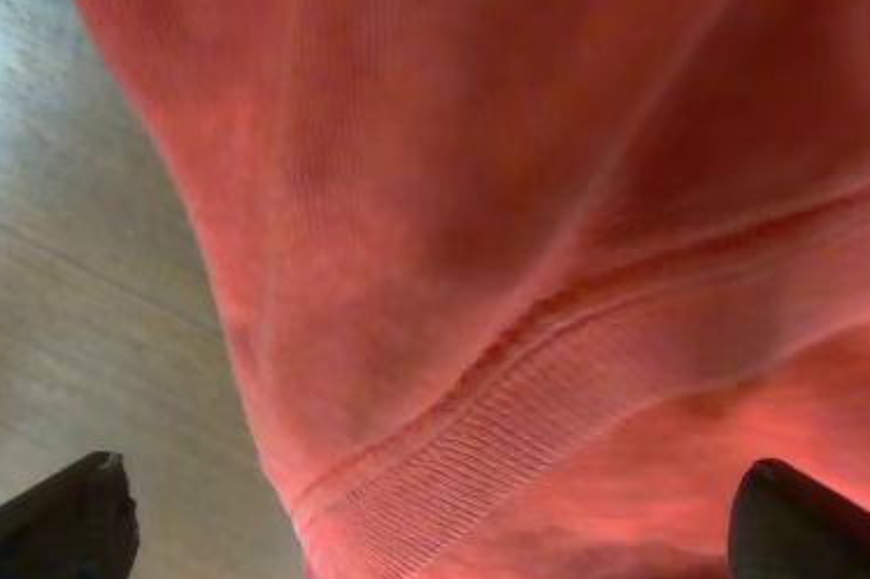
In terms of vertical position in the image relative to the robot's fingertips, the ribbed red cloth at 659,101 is further up.
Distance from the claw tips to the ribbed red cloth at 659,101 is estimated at 3in.
